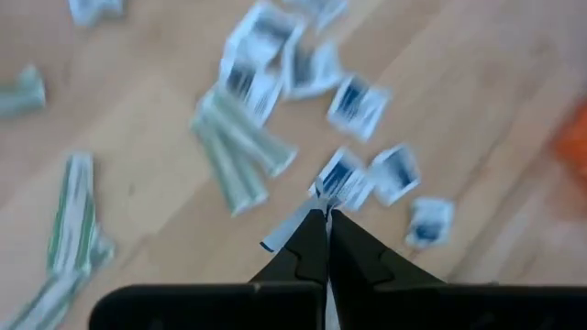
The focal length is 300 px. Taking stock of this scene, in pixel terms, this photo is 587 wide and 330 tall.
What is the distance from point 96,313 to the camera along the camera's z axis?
3.6 cm

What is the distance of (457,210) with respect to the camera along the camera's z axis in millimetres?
299

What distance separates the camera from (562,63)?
13.21 inches

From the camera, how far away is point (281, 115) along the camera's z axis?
10.21 inches

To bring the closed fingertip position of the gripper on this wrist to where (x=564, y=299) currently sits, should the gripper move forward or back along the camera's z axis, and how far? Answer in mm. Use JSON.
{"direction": "back", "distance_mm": 75}

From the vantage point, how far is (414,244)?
0.285m

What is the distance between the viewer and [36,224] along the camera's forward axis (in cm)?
21.3

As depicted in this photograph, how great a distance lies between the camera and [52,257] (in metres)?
0.211

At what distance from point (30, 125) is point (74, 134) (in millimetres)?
29

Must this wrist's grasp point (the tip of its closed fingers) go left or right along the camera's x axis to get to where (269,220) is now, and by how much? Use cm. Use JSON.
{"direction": "left", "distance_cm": 3.3}

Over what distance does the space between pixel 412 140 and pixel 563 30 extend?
23.8 centimetres

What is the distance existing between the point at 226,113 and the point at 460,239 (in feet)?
0.849

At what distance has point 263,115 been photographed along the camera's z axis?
0.252 meters

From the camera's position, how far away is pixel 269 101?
254 millimetres

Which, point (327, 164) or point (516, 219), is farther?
point (516, 219)

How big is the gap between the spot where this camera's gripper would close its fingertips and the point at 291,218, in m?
0.152

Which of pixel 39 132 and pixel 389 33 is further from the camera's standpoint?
pixel 389 33

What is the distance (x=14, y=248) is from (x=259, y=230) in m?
0.174

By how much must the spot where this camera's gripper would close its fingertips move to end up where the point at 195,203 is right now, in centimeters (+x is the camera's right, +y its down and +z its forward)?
(-9.1, 1.0, 13.0)

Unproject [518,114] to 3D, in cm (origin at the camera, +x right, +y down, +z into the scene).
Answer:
(24.2, -5.8, 32.0)

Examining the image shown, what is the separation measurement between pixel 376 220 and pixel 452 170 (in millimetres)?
98

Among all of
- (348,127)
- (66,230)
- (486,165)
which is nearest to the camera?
(66,230)

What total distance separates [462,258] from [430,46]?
0.216 m

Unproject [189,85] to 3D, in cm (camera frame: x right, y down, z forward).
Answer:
(-8.7, -6.7, 24.2)

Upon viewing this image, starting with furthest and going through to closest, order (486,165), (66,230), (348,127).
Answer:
(486,165), (348,127), (66,230)

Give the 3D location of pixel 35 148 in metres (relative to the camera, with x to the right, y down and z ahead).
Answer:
(-0.190, -0.014, 0.214)

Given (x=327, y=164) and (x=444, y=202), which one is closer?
(x=327, y=164)
